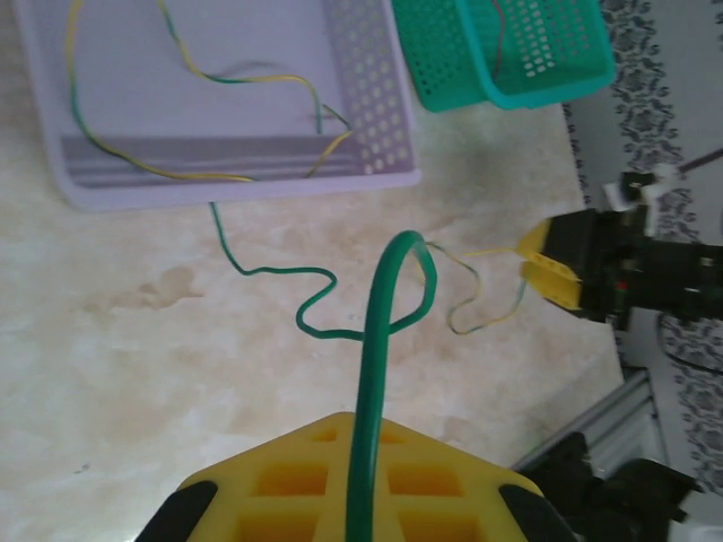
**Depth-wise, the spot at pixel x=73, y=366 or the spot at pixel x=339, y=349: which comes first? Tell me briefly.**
The spot at pixel x=73, y=366, it seems.

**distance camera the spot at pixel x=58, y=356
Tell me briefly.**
It's about 28.0 centimeters away.

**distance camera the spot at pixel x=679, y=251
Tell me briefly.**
Depth: 33.4 centimeters.

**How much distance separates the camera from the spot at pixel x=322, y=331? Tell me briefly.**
Maybe 38.3 centimeters.

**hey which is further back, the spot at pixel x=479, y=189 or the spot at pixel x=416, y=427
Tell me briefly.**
Farther: the spot at pixel x=479, y=189

